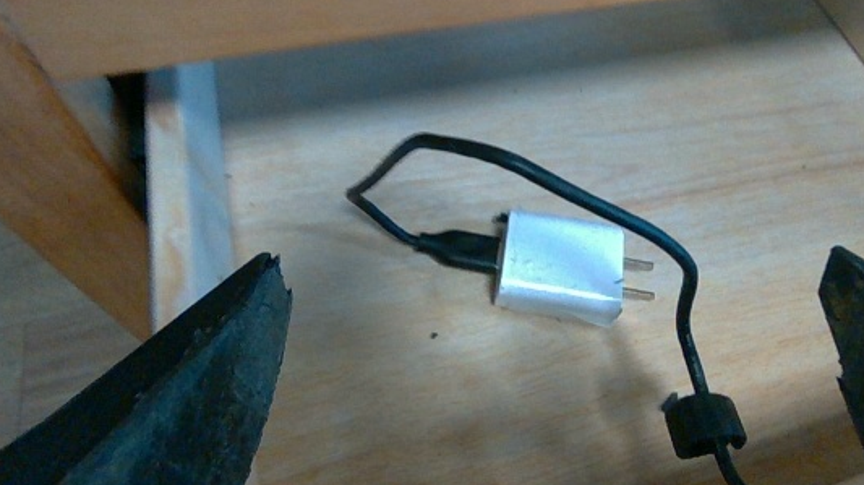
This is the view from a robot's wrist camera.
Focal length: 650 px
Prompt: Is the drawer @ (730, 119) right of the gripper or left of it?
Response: right

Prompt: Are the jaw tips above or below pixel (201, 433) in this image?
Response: above

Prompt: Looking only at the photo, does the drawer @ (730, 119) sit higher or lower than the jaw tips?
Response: higher

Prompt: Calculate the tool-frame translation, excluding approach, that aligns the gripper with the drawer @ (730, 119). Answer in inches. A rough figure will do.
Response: 5 in right, then 3 in down

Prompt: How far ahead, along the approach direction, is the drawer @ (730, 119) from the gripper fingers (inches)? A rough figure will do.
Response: 9 in

